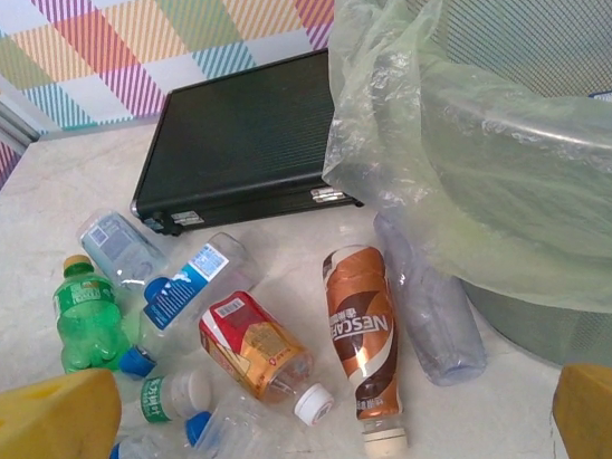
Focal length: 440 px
### Of the red-labelled bottle located at (250, 347) or the green bottle located at (89, 314), which one would someone be wrong to call the one on the right in this photo?
Options: the green bottle | the red-labelled bottle
the green bottle

### If I put my fingers on the right side of the red-labelled bottle located at (250, 347), from the camera's view, are they between the red-labelled bottle located at (250, 347) and the green bottle located at (89, 314)?
Options: yes | no
no

